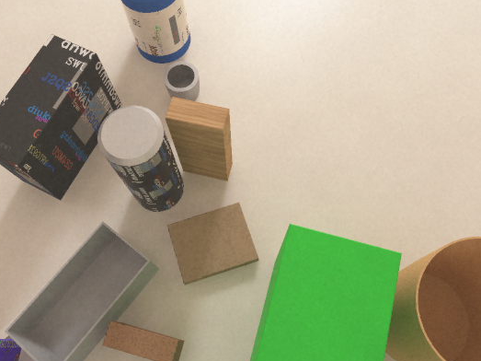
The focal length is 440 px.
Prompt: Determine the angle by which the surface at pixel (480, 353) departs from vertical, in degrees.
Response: 3°

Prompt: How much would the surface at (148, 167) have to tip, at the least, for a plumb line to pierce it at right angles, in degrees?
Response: 90°

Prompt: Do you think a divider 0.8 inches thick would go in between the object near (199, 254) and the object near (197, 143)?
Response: yes

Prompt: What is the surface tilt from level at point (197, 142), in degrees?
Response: 90°

